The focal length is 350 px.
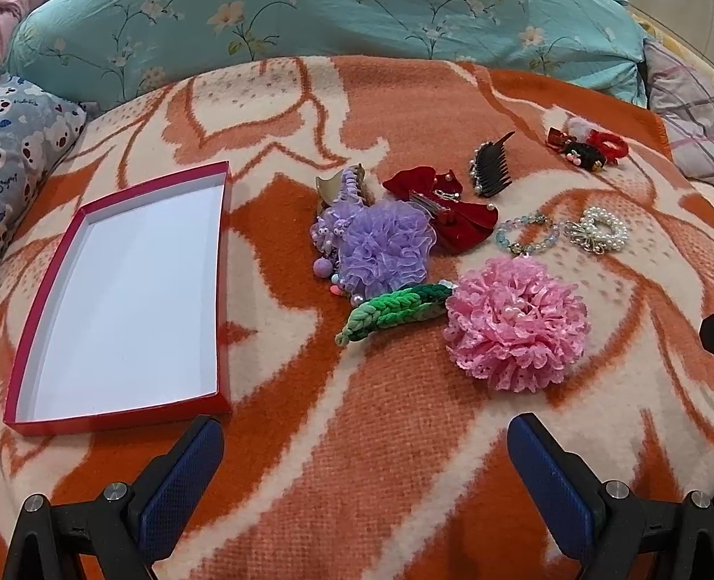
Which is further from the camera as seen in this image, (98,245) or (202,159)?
(202,159)

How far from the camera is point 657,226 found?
11.64 inches

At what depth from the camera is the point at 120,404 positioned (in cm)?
19.8

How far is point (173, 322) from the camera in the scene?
0.814 feet

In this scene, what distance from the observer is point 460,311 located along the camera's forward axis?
0.627ft

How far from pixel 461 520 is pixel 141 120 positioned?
0.69 meters

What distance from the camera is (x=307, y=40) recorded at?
489 mm

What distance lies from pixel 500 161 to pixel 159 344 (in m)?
0.37

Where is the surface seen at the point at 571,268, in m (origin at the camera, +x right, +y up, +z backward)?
(0.182, 0.022, -0.254)

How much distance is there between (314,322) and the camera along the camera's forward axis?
262 millimetres

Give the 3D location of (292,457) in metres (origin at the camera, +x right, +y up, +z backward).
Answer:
(-0.041, -0.103, -0.194)

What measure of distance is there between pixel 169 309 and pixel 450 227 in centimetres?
24.5

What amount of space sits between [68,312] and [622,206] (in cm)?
62.4

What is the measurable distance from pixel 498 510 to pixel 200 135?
554mm

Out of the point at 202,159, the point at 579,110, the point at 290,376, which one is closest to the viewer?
the point at 290,376

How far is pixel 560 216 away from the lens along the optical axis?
0.31 metres

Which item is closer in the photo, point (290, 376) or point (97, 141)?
point (290, 376)

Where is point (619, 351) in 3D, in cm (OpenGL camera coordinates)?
(18.7, -4.0, -19.2)

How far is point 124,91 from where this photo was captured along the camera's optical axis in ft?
1.56

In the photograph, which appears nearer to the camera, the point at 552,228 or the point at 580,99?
the point at 552,228

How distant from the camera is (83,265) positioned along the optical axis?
11.64 inches

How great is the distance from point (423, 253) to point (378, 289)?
0.04m

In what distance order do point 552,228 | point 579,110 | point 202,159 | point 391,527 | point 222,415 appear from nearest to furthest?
point 391,527 → point 222,415 → point 552,228 → point 202,159 → point 579,110
